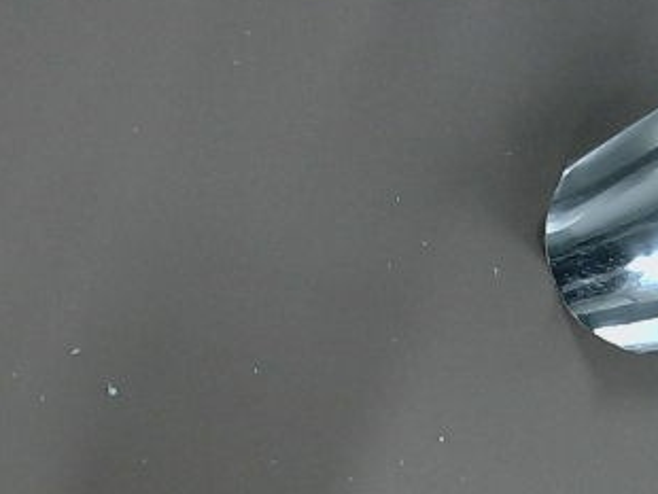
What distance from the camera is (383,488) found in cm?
34.0

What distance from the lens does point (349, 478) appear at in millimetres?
342

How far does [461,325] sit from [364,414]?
0.047 m

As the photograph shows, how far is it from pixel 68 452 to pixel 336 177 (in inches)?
5.37

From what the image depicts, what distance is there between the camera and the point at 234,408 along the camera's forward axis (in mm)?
349

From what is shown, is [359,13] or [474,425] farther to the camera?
[359,13]

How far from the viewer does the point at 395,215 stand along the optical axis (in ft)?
1.160

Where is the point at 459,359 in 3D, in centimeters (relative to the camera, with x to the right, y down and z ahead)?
(4.6, 4.0, 34.4)

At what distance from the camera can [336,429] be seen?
345 millimetres

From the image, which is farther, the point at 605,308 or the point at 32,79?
the point at 32,79

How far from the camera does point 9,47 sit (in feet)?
1.228

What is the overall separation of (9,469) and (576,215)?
21.9 cm

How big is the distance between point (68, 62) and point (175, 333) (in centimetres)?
10.7

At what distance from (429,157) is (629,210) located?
0.073 m

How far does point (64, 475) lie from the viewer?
0.351m

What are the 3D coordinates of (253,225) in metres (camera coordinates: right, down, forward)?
(-0.027, -0.007, 0.357)

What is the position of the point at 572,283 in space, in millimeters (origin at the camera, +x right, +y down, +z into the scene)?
(86, 13, 340)

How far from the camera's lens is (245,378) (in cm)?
35.0

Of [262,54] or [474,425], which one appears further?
[262,54]

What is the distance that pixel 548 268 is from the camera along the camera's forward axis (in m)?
0.346

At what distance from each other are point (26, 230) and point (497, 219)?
0.557 feet
